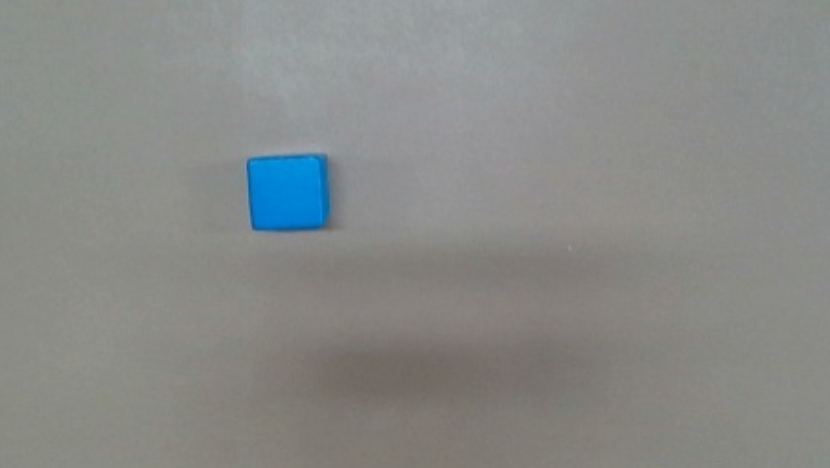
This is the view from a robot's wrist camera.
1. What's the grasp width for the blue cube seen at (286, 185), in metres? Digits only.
0.054
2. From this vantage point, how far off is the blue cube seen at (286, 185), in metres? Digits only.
0.485
